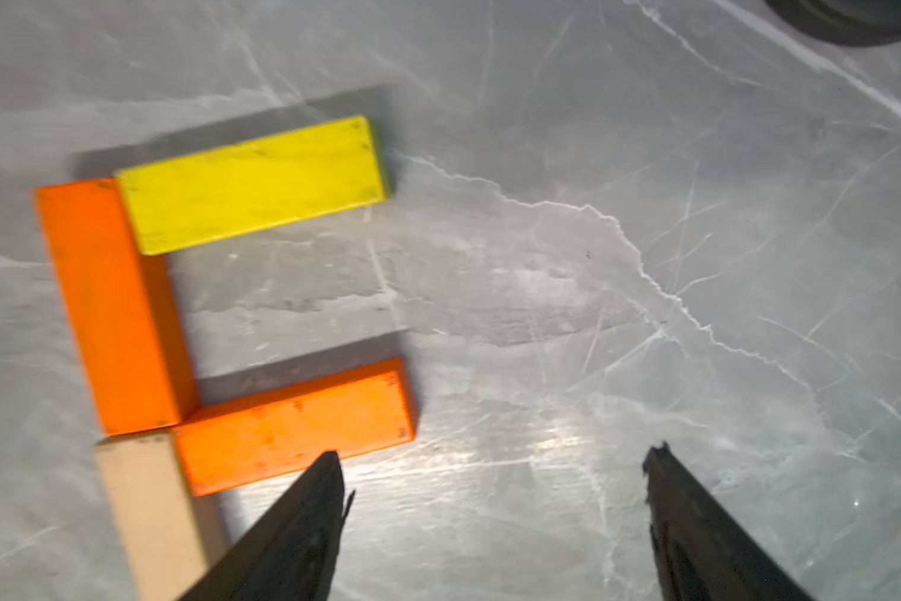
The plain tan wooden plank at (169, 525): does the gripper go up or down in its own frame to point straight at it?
down
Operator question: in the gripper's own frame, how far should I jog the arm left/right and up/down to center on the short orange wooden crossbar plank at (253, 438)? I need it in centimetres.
9.7 left, 4.6 down
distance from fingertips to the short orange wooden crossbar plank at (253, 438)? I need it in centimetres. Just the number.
11.7
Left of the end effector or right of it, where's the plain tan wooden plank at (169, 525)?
left
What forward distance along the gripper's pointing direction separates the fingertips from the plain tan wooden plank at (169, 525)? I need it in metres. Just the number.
0.034
